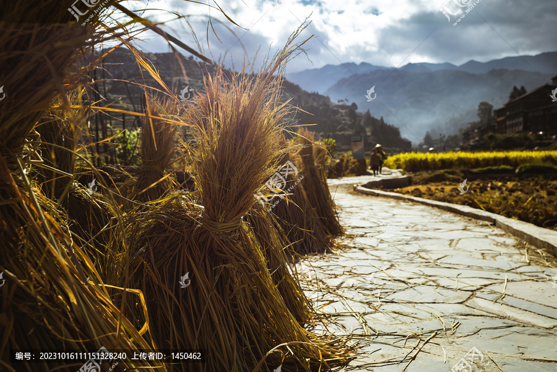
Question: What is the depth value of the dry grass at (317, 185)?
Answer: 9ft.

